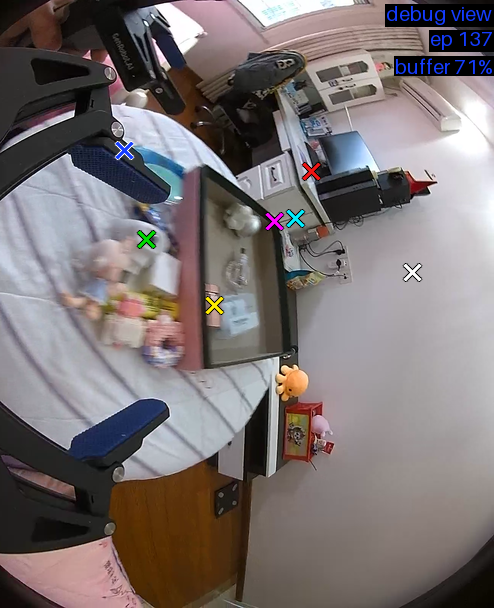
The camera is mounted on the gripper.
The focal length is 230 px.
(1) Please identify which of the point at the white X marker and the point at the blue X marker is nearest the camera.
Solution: The point at the blue X marker
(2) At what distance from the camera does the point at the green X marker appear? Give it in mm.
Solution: 216 mm
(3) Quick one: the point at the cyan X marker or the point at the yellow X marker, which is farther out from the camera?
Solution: The point at the cyan X marker
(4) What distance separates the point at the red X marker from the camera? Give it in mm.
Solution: 1207 mm
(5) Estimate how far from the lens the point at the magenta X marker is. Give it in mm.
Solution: 478 mm
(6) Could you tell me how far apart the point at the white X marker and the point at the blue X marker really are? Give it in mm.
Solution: 1523 mm
